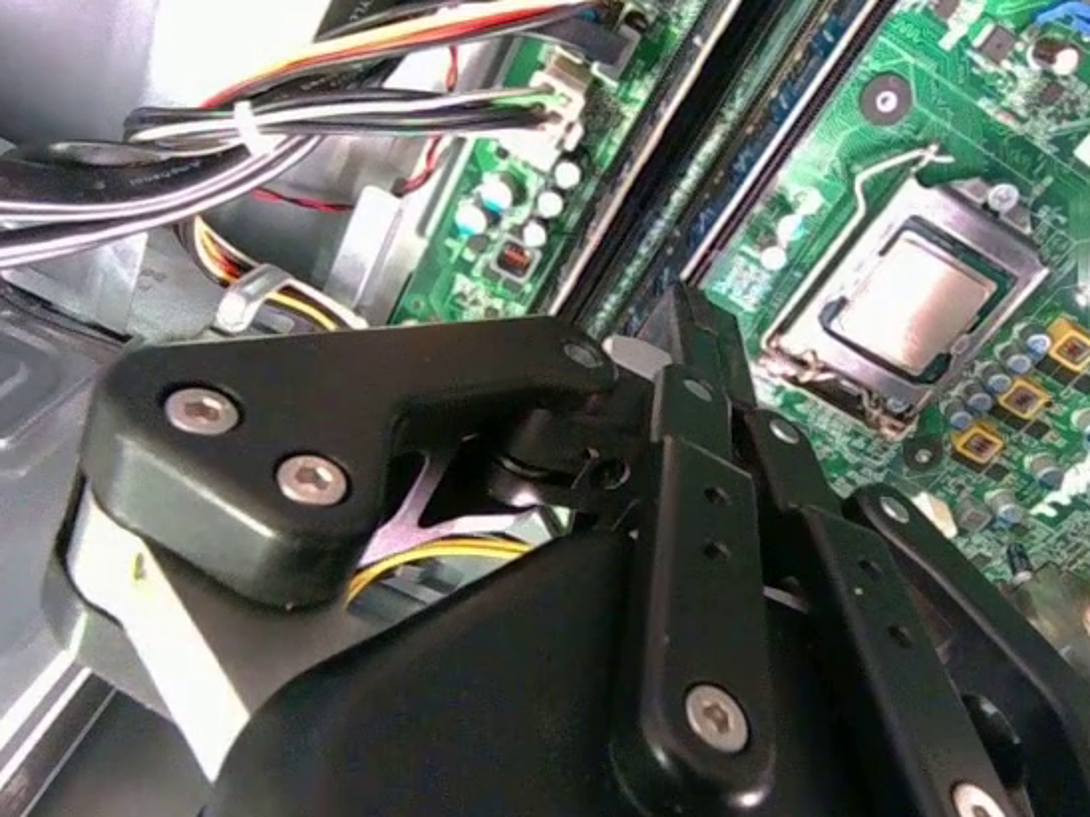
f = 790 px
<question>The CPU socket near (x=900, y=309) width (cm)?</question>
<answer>7 centimetres wide.</answer>
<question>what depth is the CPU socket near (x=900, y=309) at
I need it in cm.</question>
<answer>Depth: 21 centimetres.</answer>
